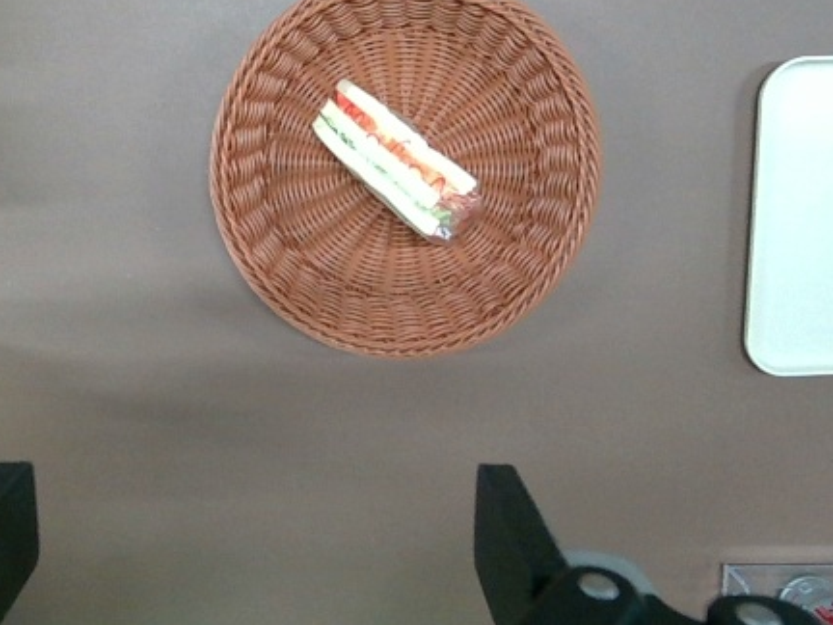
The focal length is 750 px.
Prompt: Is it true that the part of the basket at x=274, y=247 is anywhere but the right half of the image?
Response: yes

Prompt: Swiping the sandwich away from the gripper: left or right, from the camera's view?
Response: right

